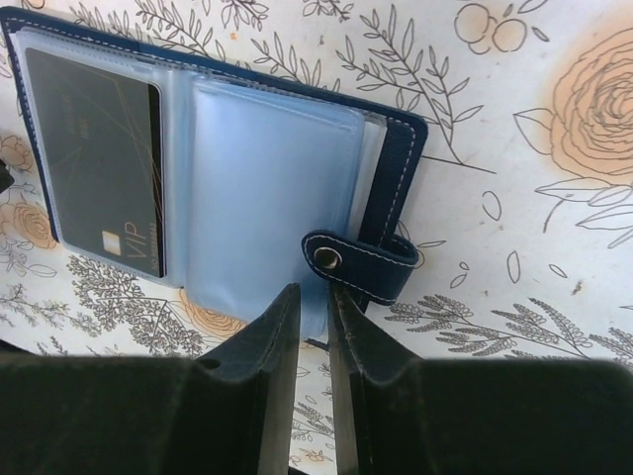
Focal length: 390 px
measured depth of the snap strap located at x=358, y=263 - 13 cm
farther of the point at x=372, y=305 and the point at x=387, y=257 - the point at x=372, y=305
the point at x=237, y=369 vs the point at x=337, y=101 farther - the point at x=337, y=101
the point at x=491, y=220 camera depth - 13 cm
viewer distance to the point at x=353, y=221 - 14 cm
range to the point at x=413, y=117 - 12 cm
